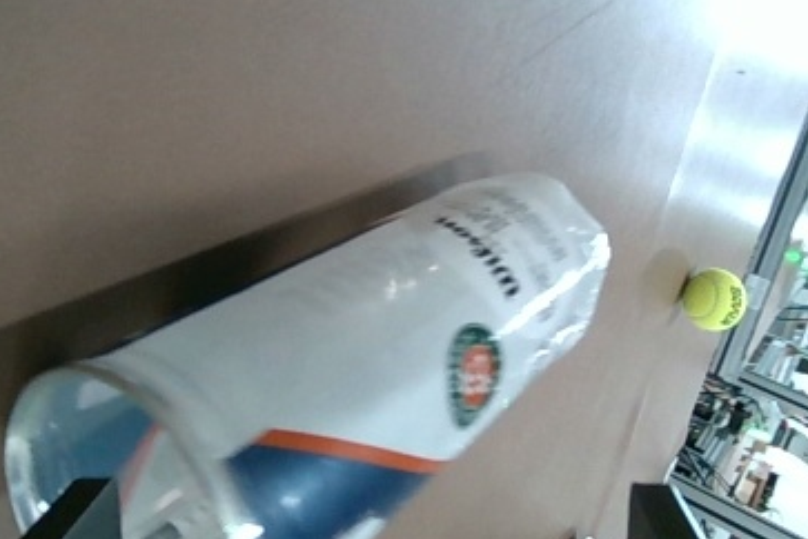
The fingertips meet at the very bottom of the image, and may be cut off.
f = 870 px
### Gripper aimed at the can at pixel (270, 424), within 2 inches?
yes

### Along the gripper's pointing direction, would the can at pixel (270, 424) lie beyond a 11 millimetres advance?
yes

